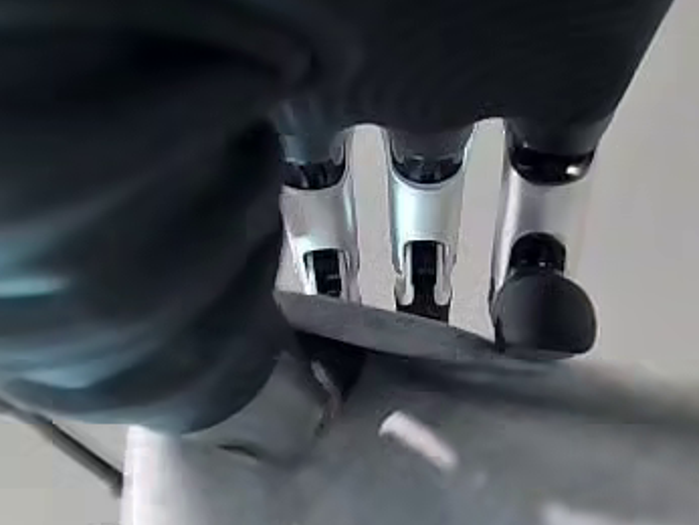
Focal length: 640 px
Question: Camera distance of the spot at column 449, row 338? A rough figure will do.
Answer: Looks like 0.12 m.

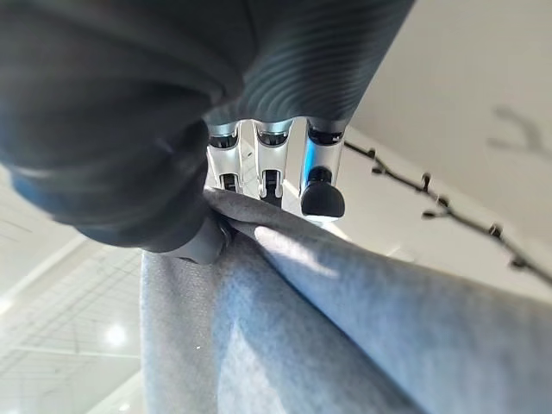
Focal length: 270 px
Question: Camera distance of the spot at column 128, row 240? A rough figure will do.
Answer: Looks like 0.07 m.

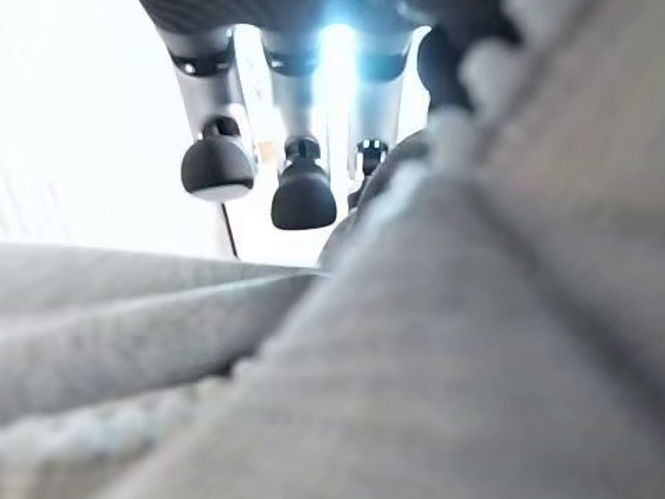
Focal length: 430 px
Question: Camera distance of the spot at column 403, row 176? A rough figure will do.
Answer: Looks like 0.07 m.

